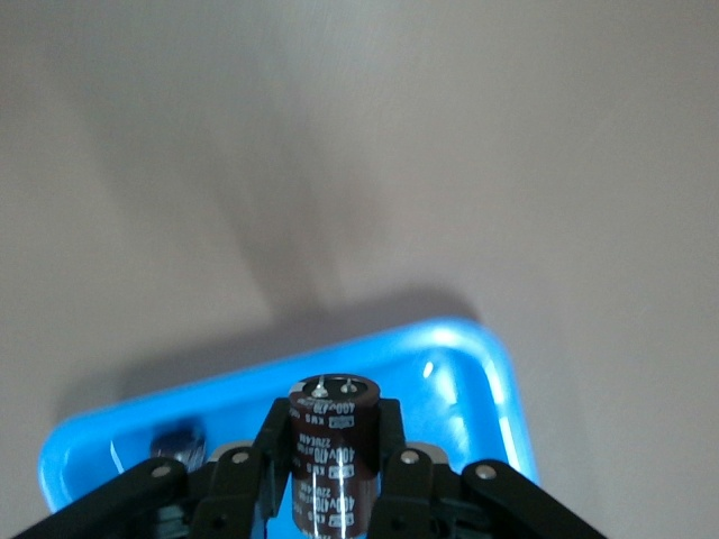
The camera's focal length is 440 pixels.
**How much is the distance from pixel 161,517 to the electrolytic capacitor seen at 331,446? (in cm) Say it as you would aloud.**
five centimetres

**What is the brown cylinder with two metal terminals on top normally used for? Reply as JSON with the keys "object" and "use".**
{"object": "electrolytic capacitor", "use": "storing electrical charge and smoothing voltage in circuits"}

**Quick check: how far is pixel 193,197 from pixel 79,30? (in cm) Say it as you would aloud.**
ten centimetres

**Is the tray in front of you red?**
No, the tray is blue.

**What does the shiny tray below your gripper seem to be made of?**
It seems to be made of plastic.

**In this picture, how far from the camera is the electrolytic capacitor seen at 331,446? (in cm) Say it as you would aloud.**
thirteen centimetres

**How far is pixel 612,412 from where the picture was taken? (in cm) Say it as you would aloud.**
twenty-six centimetres

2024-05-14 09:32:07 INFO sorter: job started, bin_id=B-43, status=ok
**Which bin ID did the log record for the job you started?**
B-43

